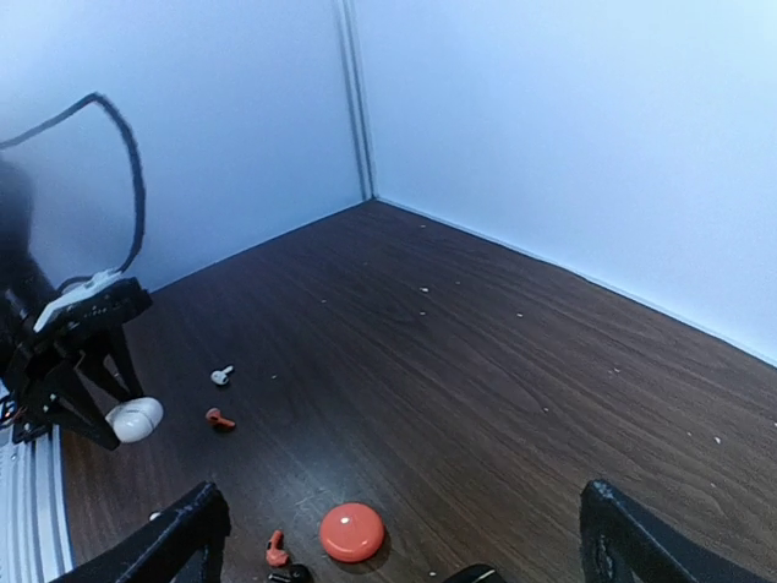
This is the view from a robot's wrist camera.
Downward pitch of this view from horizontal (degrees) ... 32
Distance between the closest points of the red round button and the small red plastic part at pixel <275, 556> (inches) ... 1.2
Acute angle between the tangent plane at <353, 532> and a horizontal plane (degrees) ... 4
